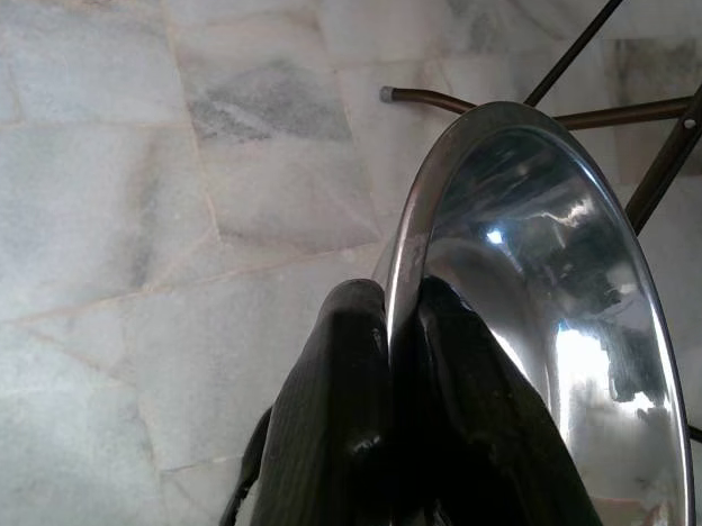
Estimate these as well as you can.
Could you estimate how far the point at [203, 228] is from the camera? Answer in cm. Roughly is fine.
~68 centimeters.
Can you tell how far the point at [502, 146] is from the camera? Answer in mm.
~133 millimeters.
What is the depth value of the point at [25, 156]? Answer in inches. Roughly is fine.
~26 inches.
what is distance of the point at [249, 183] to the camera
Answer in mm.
~712 millimeters.
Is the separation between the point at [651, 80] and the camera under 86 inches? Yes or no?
Yes.
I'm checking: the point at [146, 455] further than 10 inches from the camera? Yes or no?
Yes.
